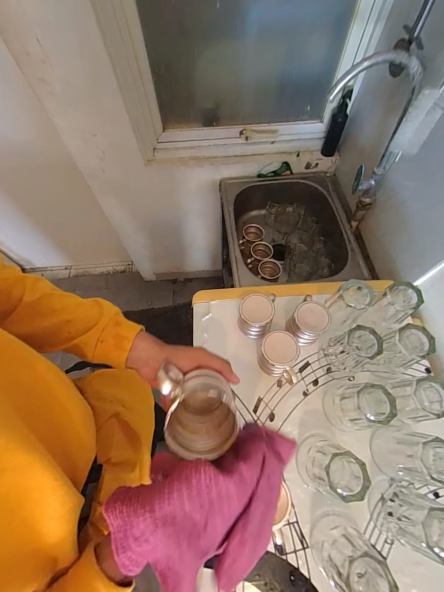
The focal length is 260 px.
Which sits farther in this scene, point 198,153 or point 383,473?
point 198,153

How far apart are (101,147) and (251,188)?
0.52m

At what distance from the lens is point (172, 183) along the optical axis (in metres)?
0.98

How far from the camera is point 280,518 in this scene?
392 millimetres

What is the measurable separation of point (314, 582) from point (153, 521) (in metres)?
0.39

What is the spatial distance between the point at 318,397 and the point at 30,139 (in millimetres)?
1277

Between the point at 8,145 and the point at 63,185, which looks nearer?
the point at 8,145

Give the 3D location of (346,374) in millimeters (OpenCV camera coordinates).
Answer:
(263, 166, 553)

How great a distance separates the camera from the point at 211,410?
351 mm

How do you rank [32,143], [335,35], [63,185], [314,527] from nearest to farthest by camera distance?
[314,527]
[335,35]
[32,143]
[63,185]

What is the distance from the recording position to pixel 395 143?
538 millimetres

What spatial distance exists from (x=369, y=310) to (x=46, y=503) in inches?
23.77

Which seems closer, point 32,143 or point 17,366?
point 17,366

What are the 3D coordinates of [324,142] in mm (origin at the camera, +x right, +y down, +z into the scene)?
(346, -521, 889)

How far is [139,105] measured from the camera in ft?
2.78

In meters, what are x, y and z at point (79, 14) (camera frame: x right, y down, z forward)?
(-0.351, -0.691, 0.645)

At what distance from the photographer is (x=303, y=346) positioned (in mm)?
591

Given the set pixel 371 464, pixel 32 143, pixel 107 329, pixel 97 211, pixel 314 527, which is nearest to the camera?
pixel 107 329

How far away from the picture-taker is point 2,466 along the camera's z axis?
196 mm

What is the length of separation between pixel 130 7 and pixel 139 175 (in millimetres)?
422

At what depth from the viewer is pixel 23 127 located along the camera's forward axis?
2.933ft

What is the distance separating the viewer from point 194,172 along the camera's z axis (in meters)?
0.94

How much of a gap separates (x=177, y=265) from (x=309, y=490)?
46.47 inches
